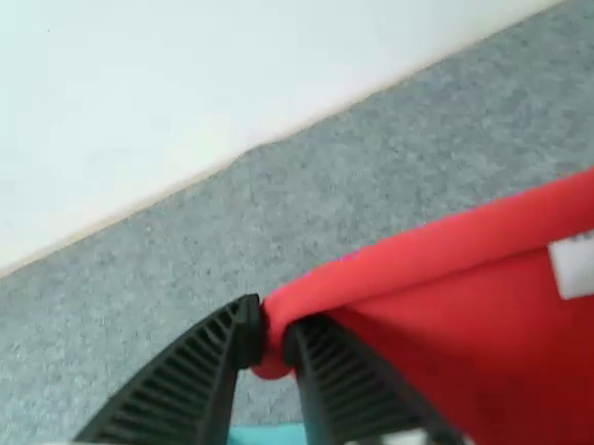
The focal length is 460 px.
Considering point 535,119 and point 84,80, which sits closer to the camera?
point 535,119

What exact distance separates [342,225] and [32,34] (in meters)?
0.32

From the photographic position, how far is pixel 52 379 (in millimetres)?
394

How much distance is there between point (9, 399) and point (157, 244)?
0.606 ft

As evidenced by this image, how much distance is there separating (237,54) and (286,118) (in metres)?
0.08

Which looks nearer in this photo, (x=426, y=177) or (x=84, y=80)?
(x=426, y=177)

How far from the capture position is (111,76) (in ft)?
1.44

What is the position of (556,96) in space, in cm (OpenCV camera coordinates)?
(18.7, -9.1, 33.6)

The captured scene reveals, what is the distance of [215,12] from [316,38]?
0.311ft

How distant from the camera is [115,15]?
0.40 m

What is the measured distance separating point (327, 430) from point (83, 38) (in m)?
0.43

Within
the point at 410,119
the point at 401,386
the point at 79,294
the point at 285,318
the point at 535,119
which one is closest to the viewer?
the point at 401,386

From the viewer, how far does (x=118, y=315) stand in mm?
407

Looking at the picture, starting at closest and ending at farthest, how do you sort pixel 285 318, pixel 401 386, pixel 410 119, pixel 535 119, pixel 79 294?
pixel 401 386 < pixel 285 318 < pixel 535 119 < pixel 410 119 < pixel 79 294

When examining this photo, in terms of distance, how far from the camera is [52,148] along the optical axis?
48.4cm

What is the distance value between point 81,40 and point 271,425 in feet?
1.18

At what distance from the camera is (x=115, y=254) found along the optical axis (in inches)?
18.45

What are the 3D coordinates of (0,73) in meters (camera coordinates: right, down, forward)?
(-0.271, -0.136, 0.423)

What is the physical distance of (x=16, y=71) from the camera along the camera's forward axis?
16.68 inches

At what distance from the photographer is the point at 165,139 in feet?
1.61

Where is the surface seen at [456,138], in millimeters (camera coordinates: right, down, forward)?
(122, -64, 356)

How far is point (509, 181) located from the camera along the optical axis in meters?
0.31

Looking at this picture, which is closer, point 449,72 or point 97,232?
point 449,72
